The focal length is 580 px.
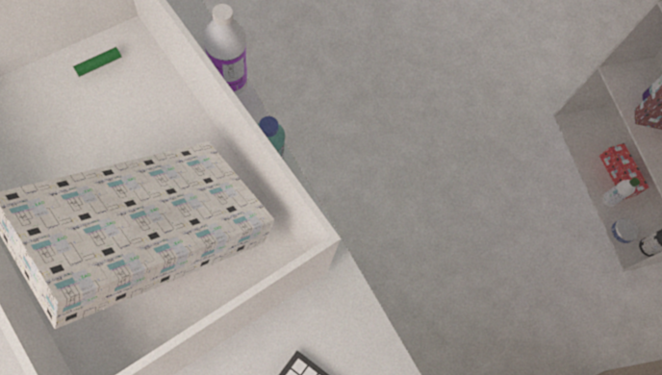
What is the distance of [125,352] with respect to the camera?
0.845 metres

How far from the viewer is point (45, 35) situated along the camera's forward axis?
0.986 m

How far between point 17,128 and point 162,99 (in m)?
0.235

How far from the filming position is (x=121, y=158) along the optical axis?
0.964 meters

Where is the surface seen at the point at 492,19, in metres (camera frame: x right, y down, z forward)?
(0.661, -0.689, 2.397)

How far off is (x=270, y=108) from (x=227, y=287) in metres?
1.297

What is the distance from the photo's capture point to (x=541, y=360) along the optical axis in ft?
6.093

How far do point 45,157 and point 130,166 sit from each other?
9.11 inches

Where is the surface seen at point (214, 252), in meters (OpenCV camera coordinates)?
(-0.158, 0.088, 0.788)

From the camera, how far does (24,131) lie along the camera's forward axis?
964 mm

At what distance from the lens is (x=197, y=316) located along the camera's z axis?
2.874 feet

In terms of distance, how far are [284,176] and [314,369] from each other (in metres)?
0.290

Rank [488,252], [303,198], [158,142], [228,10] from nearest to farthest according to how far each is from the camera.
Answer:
[303,198]
[228,10]
[158,142]
[488,252]

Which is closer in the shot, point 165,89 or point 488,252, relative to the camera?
point 165,89

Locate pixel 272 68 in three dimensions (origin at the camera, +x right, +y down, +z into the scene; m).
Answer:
(-0.217, -0.443, 2.183)

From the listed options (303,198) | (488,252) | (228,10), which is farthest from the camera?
(488,252)

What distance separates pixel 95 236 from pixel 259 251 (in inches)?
11.01

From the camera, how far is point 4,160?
0.941 meters

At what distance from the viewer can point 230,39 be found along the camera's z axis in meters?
0.909

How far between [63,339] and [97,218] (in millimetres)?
234

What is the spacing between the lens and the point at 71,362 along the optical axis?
0.831 meters

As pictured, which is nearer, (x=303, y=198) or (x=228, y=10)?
(x=303, y=198)
